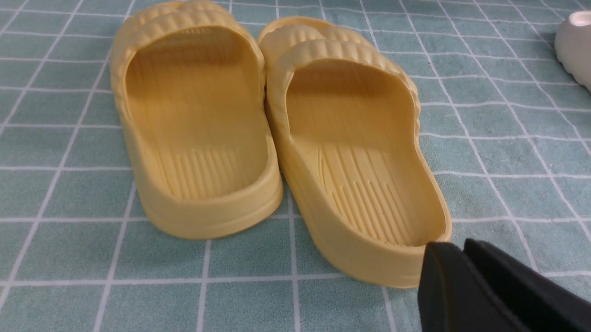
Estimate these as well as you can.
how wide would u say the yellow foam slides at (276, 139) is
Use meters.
0.096 meters
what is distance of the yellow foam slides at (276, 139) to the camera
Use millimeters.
264 millimeters
